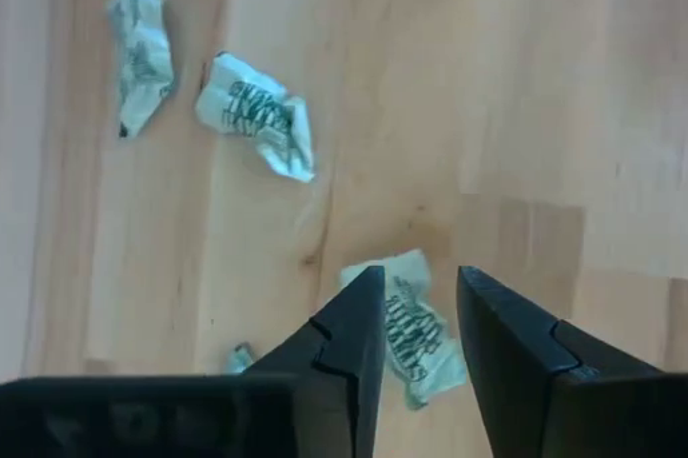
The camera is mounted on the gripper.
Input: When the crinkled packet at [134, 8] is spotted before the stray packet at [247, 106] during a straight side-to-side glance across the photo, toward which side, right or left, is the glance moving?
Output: right
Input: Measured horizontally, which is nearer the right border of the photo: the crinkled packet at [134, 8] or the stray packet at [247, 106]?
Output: the stray packet
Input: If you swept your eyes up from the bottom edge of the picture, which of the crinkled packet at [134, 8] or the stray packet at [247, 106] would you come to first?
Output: the stray packet
